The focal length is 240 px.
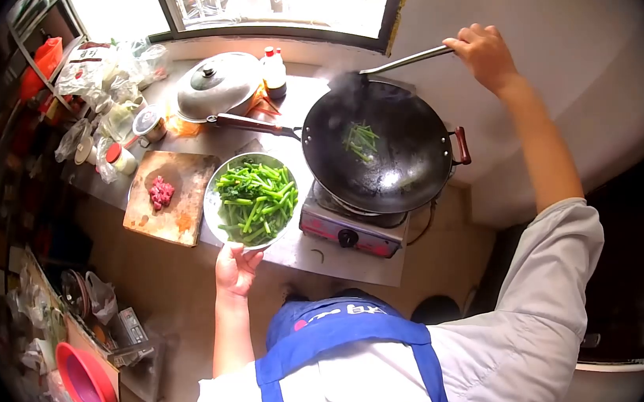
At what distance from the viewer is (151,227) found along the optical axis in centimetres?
65.3

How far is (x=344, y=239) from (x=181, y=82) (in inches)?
31.09

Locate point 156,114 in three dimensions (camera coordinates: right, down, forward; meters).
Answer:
(-0.628, -0.320, 0.713)

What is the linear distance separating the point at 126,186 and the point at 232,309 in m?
0.72

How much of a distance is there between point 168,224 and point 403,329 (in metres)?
0.72

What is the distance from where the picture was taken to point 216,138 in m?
0.78

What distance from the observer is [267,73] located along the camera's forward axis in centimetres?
71.8

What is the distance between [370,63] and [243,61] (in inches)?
18.38

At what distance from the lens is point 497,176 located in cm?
139.1

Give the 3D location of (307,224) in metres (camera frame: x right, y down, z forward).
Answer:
(-0.039, 0.062, 0.643)

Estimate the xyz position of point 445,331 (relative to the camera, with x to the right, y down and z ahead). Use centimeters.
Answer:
(15.5, 16.7, 24.5)

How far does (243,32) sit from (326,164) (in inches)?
29.15

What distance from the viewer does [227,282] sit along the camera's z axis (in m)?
0.38

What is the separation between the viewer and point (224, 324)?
366 millimetres

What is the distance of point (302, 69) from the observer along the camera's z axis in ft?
2.80

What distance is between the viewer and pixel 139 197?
0.69m

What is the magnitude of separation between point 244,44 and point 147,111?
47.9 cm

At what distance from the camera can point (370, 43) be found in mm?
744
